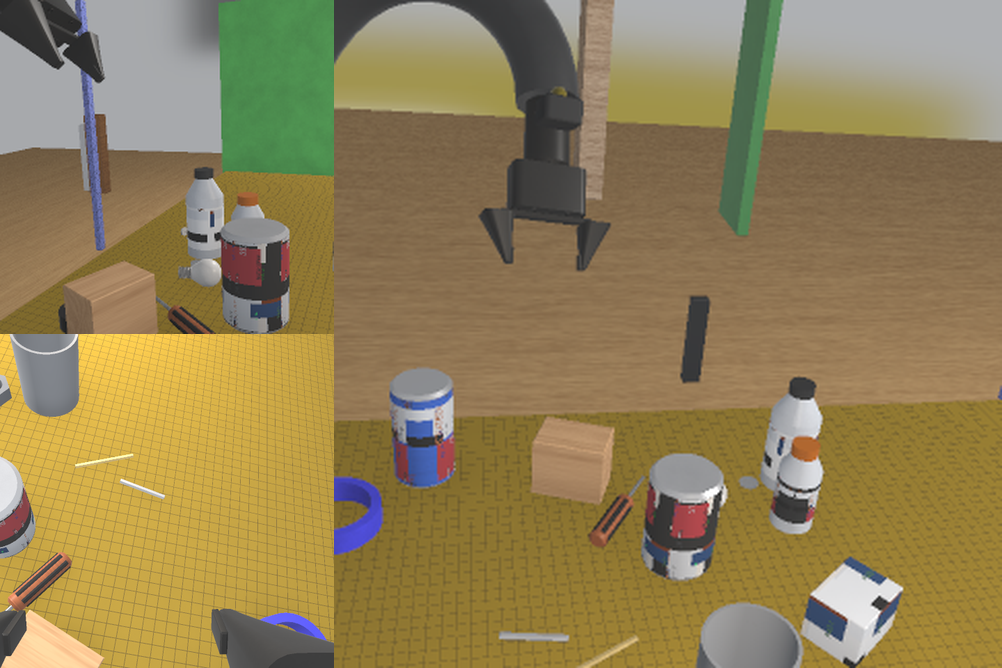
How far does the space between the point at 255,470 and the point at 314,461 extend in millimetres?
103

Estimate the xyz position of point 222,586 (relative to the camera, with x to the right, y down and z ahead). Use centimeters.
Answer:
(6.7, 10.5, 43.3)

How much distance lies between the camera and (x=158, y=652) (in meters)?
0.385

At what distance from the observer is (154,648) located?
0.387 m

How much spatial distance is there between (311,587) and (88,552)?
28.6 cm

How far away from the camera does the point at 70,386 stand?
0.455m

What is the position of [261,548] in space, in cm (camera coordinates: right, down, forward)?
(12.3, 6.2, 46.7)

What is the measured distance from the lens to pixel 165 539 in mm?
444

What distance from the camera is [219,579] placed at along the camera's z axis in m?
0.437

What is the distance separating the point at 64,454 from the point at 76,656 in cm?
26.2

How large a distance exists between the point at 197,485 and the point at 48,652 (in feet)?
0.926

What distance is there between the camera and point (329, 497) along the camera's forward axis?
1.731 ft

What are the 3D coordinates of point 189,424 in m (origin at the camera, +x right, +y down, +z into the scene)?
(0.034, -0.115, 0.531)

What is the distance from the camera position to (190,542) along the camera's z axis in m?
0.449

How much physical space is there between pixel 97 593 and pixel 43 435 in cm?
22.7

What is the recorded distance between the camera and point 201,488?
1.599 ft

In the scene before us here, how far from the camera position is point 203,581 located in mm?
431
